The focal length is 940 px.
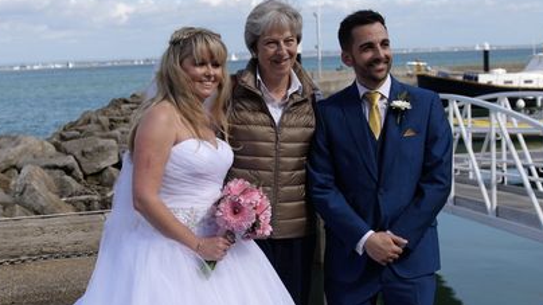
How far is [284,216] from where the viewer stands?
3837mm

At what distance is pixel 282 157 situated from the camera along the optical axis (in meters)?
3.78

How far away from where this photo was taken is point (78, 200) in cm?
1117

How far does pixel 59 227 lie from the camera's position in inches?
258

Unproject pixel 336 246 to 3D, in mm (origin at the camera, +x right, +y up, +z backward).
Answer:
(263, -380, -3811)

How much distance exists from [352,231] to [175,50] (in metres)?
0.96

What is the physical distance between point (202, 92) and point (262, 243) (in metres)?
0.75

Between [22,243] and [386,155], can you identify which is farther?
[22,243]

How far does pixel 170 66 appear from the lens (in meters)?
3.48

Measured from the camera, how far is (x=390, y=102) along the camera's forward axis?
12.2ft

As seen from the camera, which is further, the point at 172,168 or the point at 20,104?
the point at 20,104

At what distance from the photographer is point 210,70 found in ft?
11.4

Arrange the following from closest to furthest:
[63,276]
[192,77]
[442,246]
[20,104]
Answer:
1. [192,77]
2. [63,276]
3. [442,246]
4. [20,104]

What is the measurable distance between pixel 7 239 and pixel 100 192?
23.5 feet

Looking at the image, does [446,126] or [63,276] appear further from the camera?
[63,276]

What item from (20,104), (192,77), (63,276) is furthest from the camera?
(20,104)

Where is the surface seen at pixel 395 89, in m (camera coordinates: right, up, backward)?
(0.49, 0.25, -3.76)

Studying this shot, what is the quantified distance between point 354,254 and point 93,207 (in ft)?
26.3

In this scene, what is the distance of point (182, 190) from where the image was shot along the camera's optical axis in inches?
140

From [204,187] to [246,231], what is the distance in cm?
25

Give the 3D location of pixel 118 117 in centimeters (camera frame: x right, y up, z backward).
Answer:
(-400, 92, -2472)

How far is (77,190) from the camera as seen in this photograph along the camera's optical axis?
12340 mm

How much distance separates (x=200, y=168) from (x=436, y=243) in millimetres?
1015
